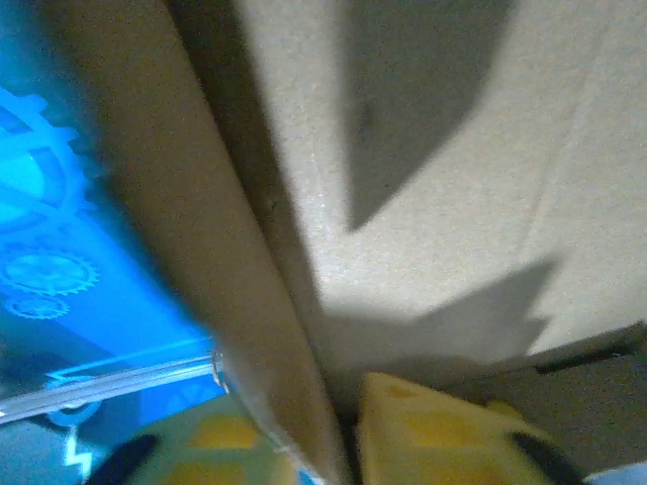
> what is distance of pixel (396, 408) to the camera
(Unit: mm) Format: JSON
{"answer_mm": 72}
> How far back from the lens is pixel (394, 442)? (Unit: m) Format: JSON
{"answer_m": 0.062}
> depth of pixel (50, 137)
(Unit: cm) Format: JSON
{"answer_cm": 36.9}
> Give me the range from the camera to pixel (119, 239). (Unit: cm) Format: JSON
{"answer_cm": 51.1}
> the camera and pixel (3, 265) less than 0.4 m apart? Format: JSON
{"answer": false}
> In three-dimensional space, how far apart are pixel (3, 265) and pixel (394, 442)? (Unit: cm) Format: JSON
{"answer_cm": 61.5}
